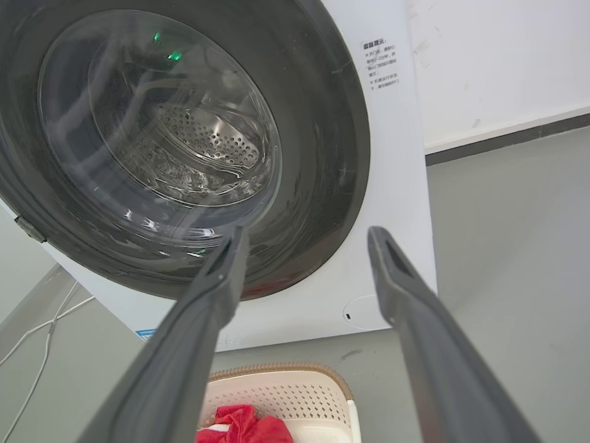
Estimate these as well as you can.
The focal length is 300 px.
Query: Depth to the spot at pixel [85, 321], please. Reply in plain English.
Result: 41.0 inches from the camera.
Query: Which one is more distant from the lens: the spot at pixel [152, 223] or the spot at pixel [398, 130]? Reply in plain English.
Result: The spot at pixel [152, 223] is the farther one.
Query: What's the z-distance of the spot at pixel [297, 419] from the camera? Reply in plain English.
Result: Maybe 21.0 inches.
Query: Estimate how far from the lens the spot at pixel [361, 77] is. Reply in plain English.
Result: I'd say 12.3 inches.
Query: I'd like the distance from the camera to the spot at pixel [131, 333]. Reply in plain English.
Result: I'd say 35.8 inches.
